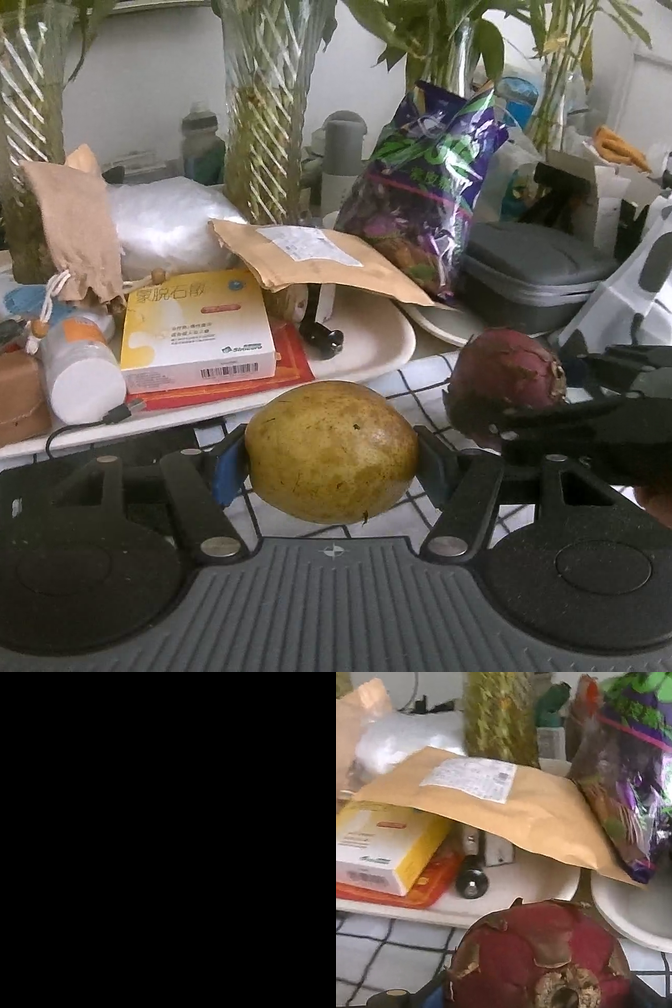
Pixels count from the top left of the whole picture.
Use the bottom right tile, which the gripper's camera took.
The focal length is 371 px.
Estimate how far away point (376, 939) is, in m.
0.24
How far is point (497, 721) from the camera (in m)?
0.32
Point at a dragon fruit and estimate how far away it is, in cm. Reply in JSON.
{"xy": [538, 989], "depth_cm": 10.0}
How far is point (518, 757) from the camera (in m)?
0.33
